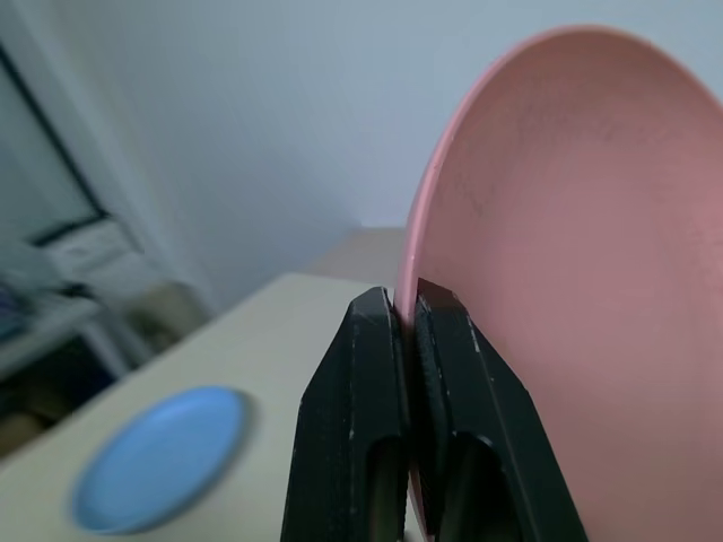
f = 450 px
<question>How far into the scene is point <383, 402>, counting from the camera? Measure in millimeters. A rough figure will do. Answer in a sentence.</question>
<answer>Looking through the camera, point <383, 402> is about 62 millimetres away.</answer>
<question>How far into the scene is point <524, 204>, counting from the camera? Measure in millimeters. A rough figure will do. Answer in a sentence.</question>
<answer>Looking through the camera, point <524, 204> is about 127 millimetres away.</answer>
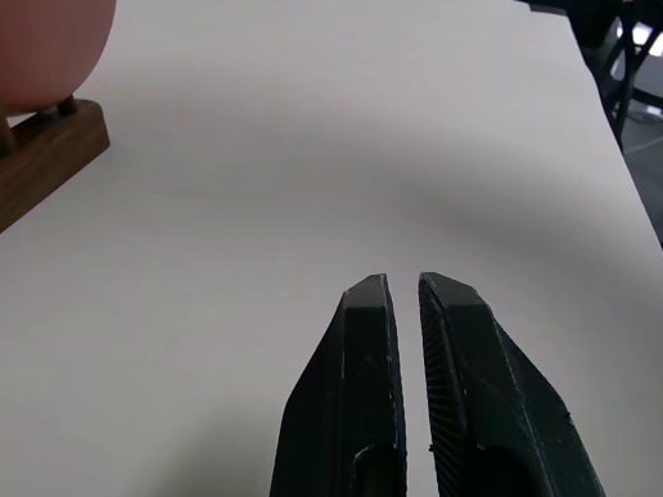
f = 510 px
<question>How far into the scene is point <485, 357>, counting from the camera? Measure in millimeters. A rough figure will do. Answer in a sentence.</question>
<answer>Looking through the camera, point <485, 357> is about 68 millimetres away.</answer>
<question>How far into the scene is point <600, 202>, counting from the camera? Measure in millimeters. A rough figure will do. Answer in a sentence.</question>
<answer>Looking through the camera, point <600, 202> is about 243 millimetres away.</answer>
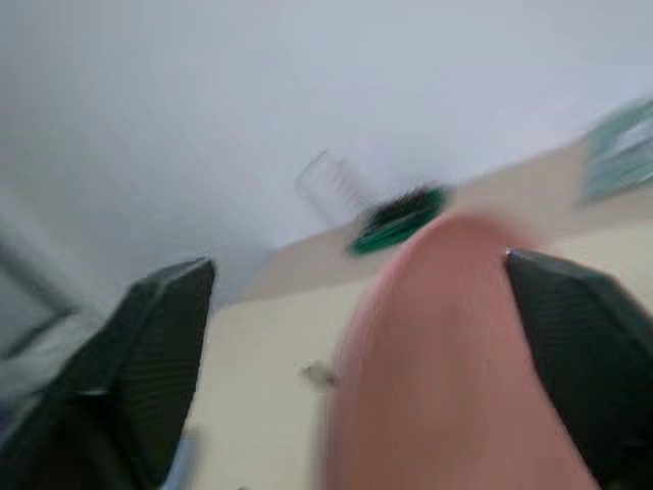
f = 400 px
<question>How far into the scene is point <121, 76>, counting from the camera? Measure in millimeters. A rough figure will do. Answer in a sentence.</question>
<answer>Looking through the camera, point <121, 76> is about 855 millimetres away.</answer>
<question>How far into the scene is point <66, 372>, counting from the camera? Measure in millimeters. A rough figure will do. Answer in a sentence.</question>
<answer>Looking through the camera, point <66, 372> is about 58 millimetres away.</answer>
